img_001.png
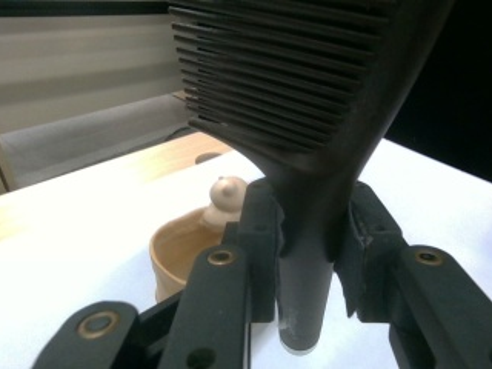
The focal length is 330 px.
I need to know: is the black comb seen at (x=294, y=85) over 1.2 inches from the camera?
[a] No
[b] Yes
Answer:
[b]
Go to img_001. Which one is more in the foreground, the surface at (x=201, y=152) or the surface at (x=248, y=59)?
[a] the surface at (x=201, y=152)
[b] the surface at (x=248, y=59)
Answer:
[b]
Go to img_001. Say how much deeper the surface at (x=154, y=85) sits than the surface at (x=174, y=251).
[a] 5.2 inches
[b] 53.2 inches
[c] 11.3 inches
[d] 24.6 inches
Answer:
[b]
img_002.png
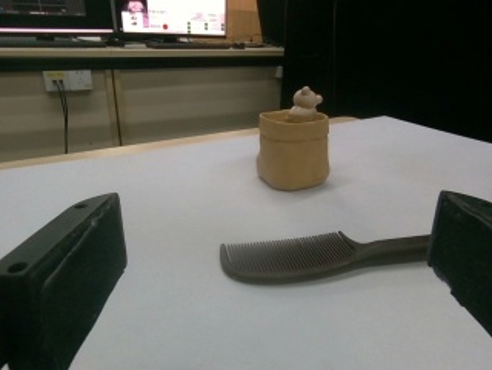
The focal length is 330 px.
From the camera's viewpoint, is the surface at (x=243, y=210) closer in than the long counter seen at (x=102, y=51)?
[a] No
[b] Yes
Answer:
[b]
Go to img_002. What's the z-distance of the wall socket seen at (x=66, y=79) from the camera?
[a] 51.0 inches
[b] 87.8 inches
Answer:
[a]
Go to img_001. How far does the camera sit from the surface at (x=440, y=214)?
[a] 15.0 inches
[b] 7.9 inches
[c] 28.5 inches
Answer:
[a]
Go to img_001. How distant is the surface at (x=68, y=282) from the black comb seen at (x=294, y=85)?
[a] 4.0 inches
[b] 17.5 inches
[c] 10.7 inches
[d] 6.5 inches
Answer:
[c]
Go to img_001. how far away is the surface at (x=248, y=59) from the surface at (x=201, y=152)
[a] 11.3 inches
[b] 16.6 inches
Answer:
[b]
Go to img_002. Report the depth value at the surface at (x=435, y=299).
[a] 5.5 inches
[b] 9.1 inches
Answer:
[b]
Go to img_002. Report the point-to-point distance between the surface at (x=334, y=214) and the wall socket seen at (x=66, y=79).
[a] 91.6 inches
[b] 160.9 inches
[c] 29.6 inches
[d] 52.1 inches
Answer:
[d]
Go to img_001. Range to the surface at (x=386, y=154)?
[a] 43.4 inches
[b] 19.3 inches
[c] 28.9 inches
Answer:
[b]
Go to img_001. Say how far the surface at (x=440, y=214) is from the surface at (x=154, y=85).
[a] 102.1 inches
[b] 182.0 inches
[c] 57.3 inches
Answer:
[c]
